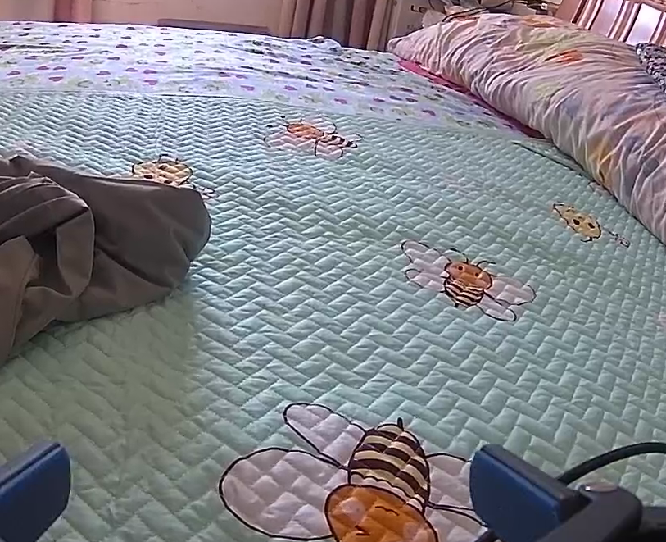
- How much distance separates the camera from the spot at [568, 135] (m)? Roughly is fine.
- Approximately 1.07 m
- How much distance separates the camera from the spot at [248, 355] (m)? Roughly is fine.
- Approximately 0.43 m
- How much distance separates the camera from the spot at [540, 97] (m)? Roughly is fine.
- Approximately 1.16 m
- How much distance separates the camera from the spot at [382, 10] (m)? Roughly is fine.
- Approximately 2.49 m
- How much distance separates the camera from the spot at [300, 234] (m)? Roughly is fine.
- Approximately 0.61 m
- How much distance separates the camera from the spot at [421, 258] (m)? Roughly is fine.
- Approximately 0.62 m
